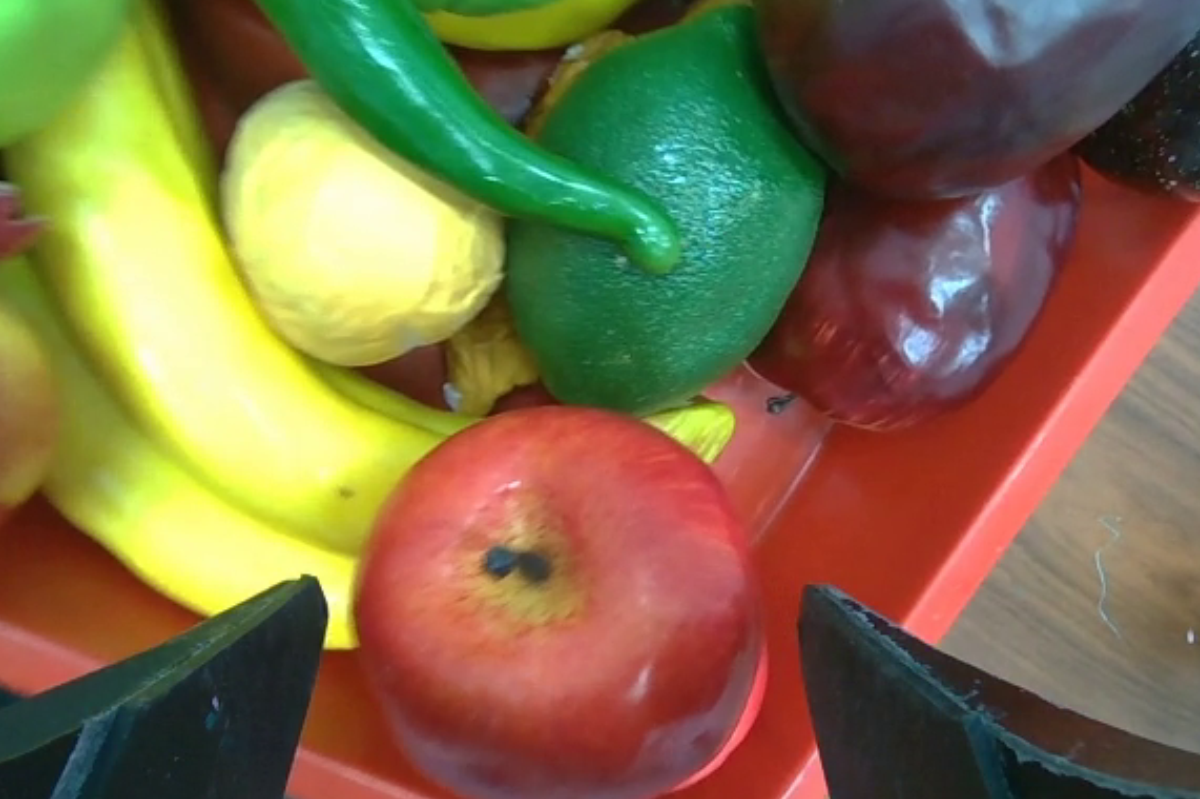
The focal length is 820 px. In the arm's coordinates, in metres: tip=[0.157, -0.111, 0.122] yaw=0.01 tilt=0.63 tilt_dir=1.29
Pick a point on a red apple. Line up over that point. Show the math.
Red apple: at (562, 654)
Spot straight below the gripper: (556, 608)
Offset right in the image ≈ -0.002 m
Offset up in the image ≈ -0.001 m
Image right, in the arm's axes = (cos(yaw), sin(yaw)) = (cos(0.01), sin(0.01)) = (1.000, 0.010)
Image up, in the arm's axes = (-sin(yaw), cos(yaw)) = (-0.010, 1.000)
Move = offset right × image right + offset up × image up = -0.002 × (1.000, 0.010) + (-0.001) × (-0.010, 1.000) = (-0.002, -0.001) m
New position = tip + move = (0.157, -0.111) + (-0.002, -0.001) = (0.155, -0.112) m
Length of the move = √((-0.002)² + (-0.001)²) = 0.002 m
Lined up before the move (within 0.02 m)? 0.002 < 0.02, so yes
